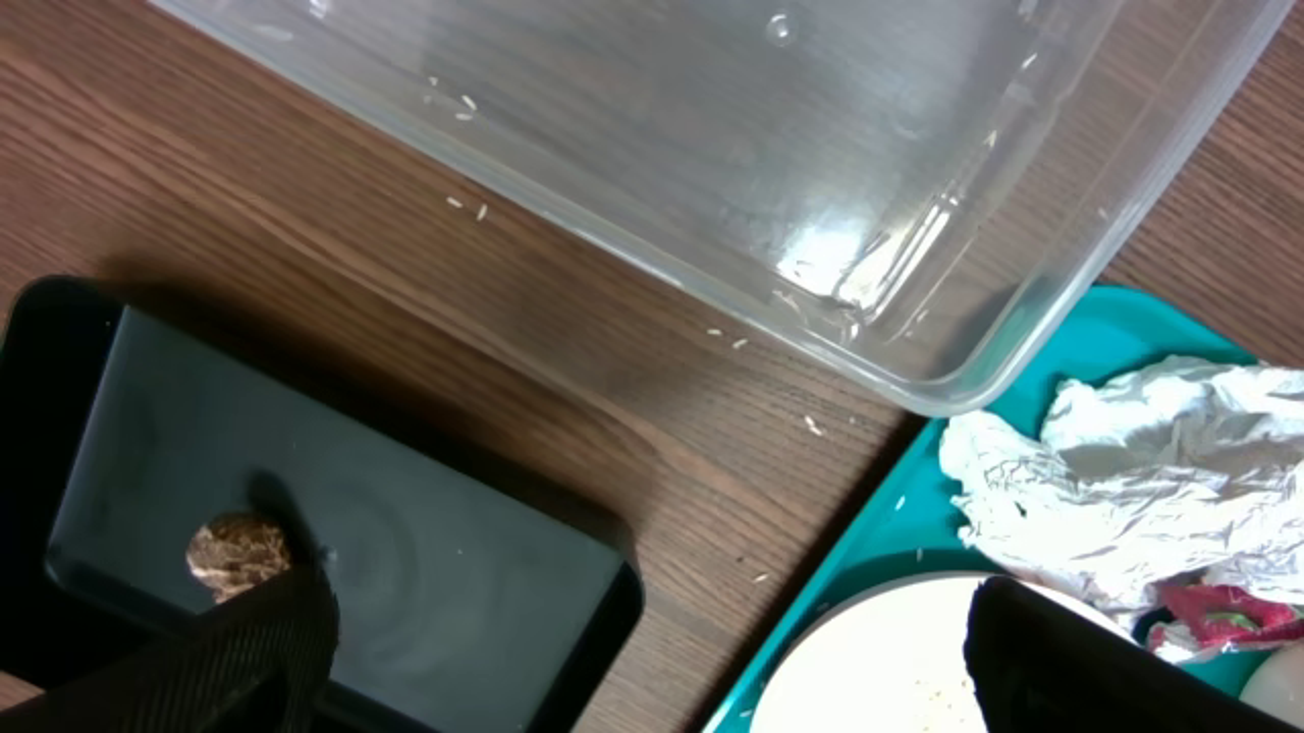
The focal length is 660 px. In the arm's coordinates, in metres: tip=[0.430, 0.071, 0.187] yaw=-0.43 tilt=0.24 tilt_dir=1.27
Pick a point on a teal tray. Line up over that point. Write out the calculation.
Teal tray: pixel (1125, 328)
Going straight down, the gripper lands at: (666, 351)
Offset right in the image ≈ 0.186 m
Offset up in the image ≈ 0.015 m
Image right, in the arm's axes = (cos(yaw), sin(yaw)) = (cos(-0.43), sin(-0.43)) = (0.909, -0.417)
Image up, in the arm's axes = (-sin(yaw), cos(yaw)) = (0.417, 0.909)
Move = offset right × image right + offset up × image up = 0.186 × (0.909, -0.417) + 0.015 × (0.417, 0.909) = (0.175, -0.064) m
New position = tip + move = (0.430, 0.071) + (0.175, -0.064) = (0.605, 0.007) m
Distance to move = √(0.175² + (-0.064)²) = 0.186 m
Lined up before the move (within 0.02 m)? 0.186 ≥ 0.02, so no
